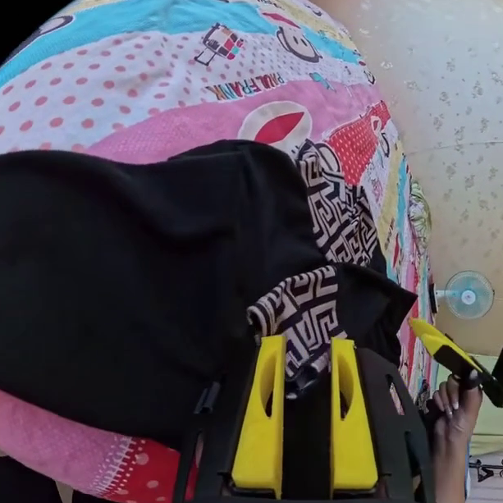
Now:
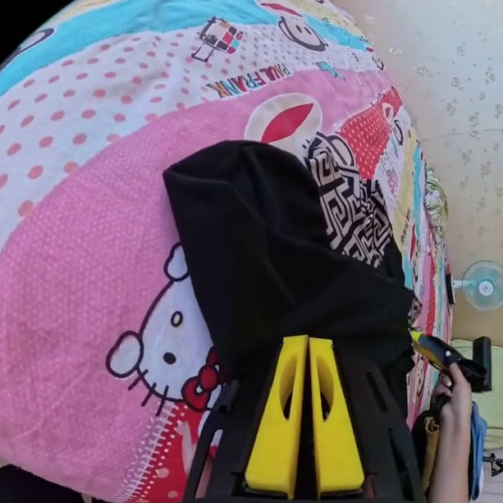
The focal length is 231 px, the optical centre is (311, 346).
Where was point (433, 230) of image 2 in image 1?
[417, 241]
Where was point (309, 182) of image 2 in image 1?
[299, 182]
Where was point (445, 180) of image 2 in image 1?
[429, 192]
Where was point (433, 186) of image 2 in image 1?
[417, 198]
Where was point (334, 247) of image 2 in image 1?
[320, 245]
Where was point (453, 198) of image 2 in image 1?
[436, 210]
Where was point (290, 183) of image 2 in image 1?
[282, 183]
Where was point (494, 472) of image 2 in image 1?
[480, 477]
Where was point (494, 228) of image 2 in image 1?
[476, 239]
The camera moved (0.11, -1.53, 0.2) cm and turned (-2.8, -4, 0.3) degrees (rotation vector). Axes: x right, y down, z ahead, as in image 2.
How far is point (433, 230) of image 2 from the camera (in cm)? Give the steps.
In image 1: (417, 241)
Lens distortion: too large to triangulate
Depth ≈ 96.1 cm
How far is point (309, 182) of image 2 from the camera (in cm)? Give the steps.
In image 1: (299, 182)
Lens distortion: too large to triangulate
Depth ≈ 16.3 cm
